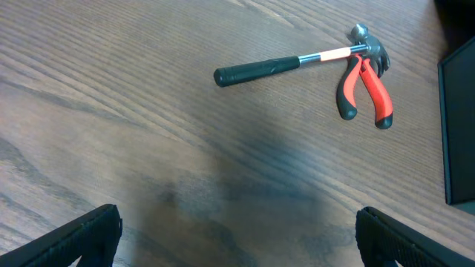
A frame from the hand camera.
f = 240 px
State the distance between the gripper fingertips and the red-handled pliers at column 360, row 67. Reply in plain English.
Straight-line range from the fingertips to the red-handled pliers at column 360, row 67: 8.9 inches.
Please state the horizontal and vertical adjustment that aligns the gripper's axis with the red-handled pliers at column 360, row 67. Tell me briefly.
Go 5.0 inches to the right and 1.0 inches up.
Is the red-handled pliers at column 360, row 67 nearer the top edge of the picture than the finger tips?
Yes.
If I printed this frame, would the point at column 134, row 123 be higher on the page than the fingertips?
Yes.
